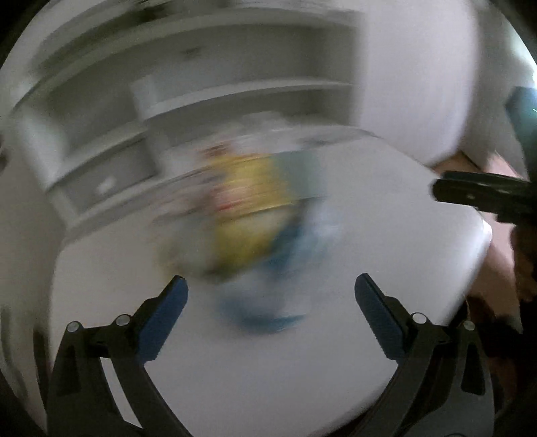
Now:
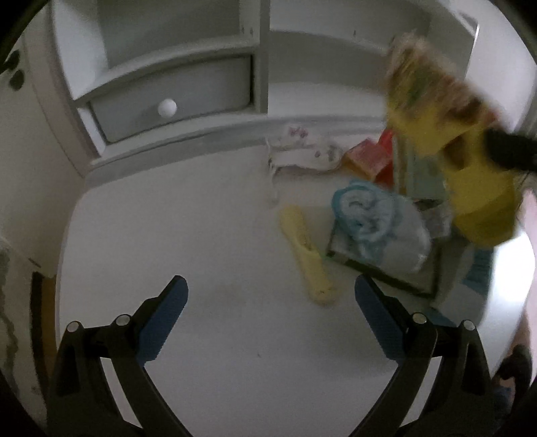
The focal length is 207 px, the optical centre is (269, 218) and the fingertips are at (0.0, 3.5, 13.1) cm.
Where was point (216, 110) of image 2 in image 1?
[134, 182]
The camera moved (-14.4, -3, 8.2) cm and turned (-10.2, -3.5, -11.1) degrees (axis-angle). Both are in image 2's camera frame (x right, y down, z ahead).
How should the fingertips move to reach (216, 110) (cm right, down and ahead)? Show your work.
Match in image 1: (134, 182)
Lens distortion: too large to triangulate
Depth ≈ 25.3 cm
Right of the camera ≈ -7.4 cm
Down from the camera ≈ -15.0 cm
From the fingertips = (right, down, depth) − fingertips = (-7.4, -15.0, 25.3) − (0.0, 3.5, 13.1) = (-7.4, -18.5, 12.2) cm
Between the fingers? no
